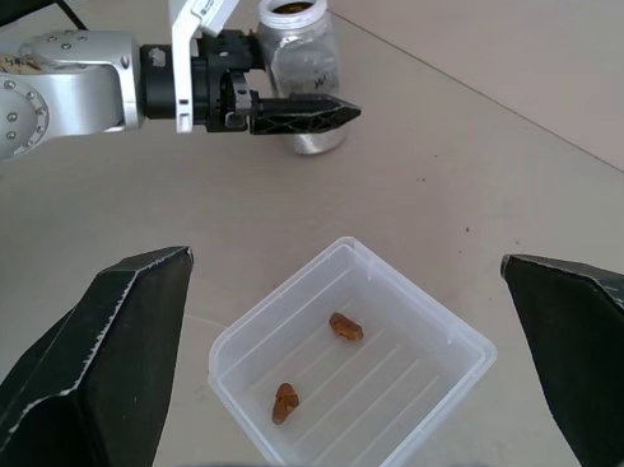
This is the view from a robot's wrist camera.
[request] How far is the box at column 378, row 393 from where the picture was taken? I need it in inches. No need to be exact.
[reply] 11 inches or so.
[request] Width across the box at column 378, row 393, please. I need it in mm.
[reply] 104 millimetres
